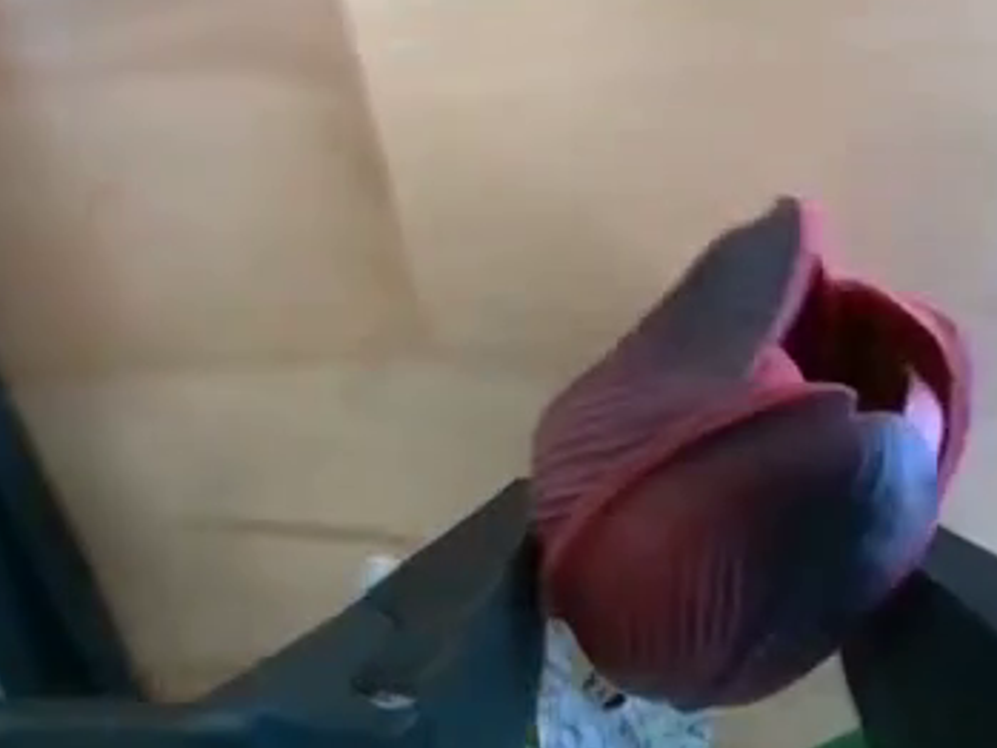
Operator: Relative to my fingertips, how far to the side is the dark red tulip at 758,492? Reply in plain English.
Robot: It's 0.3 cm right.
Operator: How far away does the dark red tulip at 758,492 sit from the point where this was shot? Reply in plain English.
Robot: Approximately 6.9 cm.
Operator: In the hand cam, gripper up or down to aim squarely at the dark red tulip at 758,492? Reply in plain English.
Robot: Up, in the camera frame.
